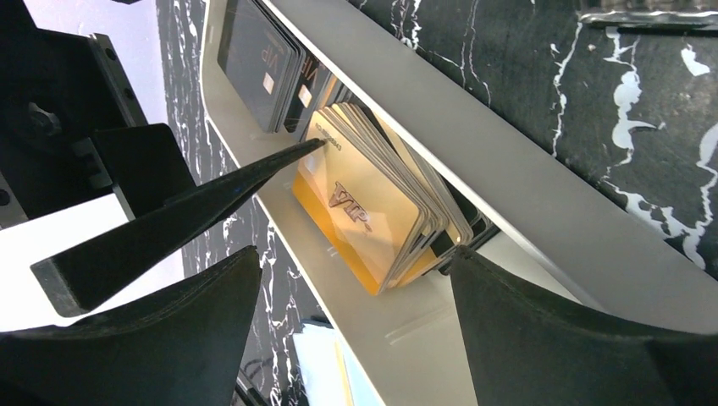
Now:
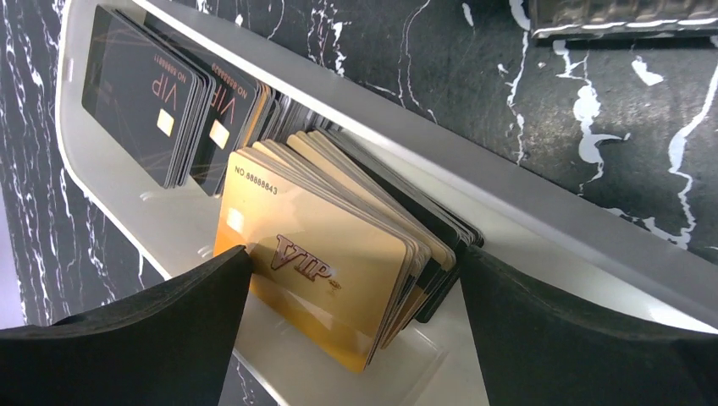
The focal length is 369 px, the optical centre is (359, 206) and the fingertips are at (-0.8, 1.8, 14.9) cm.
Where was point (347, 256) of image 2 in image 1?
[379, 209]
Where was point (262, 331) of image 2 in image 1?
[319, 250]
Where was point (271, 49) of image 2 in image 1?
[355, 23]
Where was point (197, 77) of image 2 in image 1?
[292, 49]
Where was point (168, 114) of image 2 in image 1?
[270, 77]
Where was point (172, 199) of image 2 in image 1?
[270, 141]
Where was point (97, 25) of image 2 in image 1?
[230, 1]
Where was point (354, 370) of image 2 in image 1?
[371, 293]
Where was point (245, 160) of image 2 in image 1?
[323, 118]
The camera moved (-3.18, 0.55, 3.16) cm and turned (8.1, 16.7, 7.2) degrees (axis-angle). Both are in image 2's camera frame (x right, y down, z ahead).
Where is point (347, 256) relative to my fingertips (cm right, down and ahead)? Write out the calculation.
In image 1: (379, 209)
Lens distortion: small
With the camera's turn undone = (379, 209) rotated by (-8.1, -16.7, -7.2) degrees = (273, 267)
Shift in x = 273 - 347 = -74 px
Pixels from centre = 273 - 359 = -86 px
Depth = (focal length * move right - pixels from centre * move ahead) / shift = (369 * (-3.18) - (-86) * 3.16) / (-74) = (-1173.42 - (-271.76)) / (-74) = -901.66 / (-74) = 12.2 cm
Right of the camera = (x - centre x) * depth / focal length = (347 - 359) * 12.2 / 369 = -0.4 cm
Down from the camera = (y - centre y) * depth / focal length = (256 - 206) * 12.2 / 369 = 1.7 cm
Offset = (right, down, depth) - fingertips = (-0.4, 1.7, 12.2) - (-0.8, 1.8, 14.9) = (0.4, -0.1, -2.7) cm
Between the fingers? no
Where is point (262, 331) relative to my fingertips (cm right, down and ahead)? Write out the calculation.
In image 1: (319, 250)
Lens distortion: small
With the camera's turn undone = (319, 250) rotated by (-8.1, -16.7, -7.2) degrees = (211, 323)
Shift in x = 211 - 262 = -51 px
Pixels from centre = 211 - 359 = -148 px
Depth = (focal length * move right - pixels from centre * move ahead) / shift = (369 * (-3.18) - (-148) * 3.16) / (-51) = (-1173.42 - (-467.68)) / (-51) = -705.74 / (-51) = 13.8 cm
Right of the camera = (x - centre x) * depth / focal length = (262 - 359) * 13.8 / 369 = -3.6 cm
Down from the camera = (y - centre y) * depth / focal length = (331 - 206) * 13.8 / 369 = 4.7 cm
Offset = (right, down, depth) - fingertips = (-3.6, 4.7, 13.8) - (-0.8, 1.8, 14.9) = (-2.8, 2.9, -1.1) cm
Between the fingers? maybe
